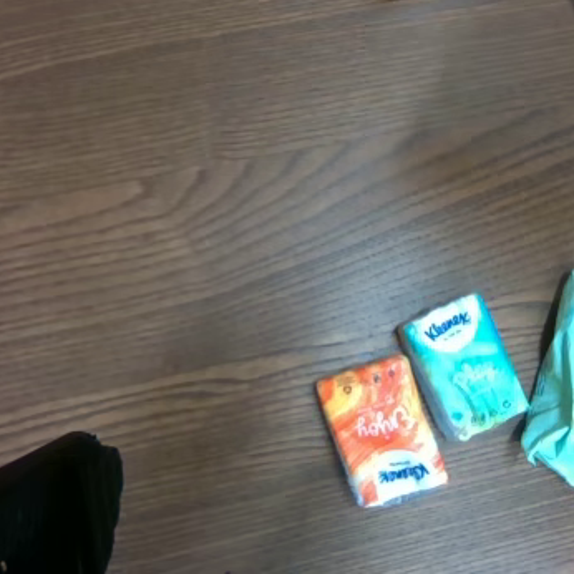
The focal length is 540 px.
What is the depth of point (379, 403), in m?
0.292
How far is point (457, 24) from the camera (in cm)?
36.7
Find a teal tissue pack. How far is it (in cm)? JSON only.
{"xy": [452, 340], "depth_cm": 30.3}
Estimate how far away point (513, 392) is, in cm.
30.1
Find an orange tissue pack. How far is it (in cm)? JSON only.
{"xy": [370, 397], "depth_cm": 29.3}
